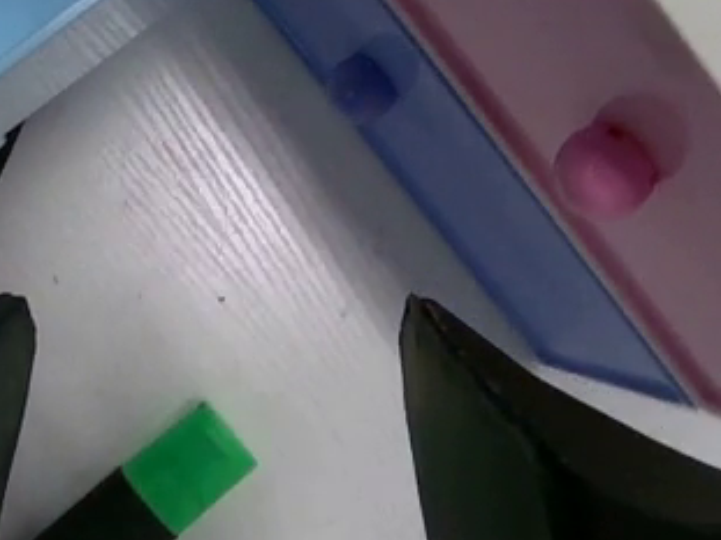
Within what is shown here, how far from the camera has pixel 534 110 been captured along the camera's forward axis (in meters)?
0.189

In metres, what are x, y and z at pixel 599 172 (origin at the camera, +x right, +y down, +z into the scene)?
(0.044, -0.018, 0.175)

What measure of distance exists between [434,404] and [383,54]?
12.7cm

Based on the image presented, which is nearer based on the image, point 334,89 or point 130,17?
point 130,17

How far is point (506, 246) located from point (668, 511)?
7.58 inches

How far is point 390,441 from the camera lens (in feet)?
0.981

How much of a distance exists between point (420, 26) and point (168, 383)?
13.7 centimetres

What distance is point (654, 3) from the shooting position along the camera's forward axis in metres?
0.140

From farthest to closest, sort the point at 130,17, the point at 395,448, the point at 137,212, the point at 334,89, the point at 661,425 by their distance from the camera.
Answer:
the point at 661,425 > the point at 395,448 > the point at 137,212 > the point at 334,89 > the point at 130,17

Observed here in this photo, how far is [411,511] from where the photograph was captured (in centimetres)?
30.2

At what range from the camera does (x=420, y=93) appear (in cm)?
23.1

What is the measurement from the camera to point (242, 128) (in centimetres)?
28.1

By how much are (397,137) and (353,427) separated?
0.093 meters

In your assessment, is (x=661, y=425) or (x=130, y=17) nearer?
(x=130, y=17)

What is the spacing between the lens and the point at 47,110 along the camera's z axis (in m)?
0.263

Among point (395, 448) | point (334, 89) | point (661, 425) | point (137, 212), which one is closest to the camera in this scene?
point (334, 89)

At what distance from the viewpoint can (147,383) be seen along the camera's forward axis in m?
0.275

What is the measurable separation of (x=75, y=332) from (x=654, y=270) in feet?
0.537

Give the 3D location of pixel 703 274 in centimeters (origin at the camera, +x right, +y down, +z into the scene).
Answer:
(6.6, 0.1, 18.4)

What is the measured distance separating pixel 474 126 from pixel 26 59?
0.122 meters

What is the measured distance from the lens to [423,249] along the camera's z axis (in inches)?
11.80

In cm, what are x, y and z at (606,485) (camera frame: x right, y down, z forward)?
(2.0, 1.8, 8.0)

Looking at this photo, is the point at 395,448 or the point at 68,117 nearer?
the point at 68,117
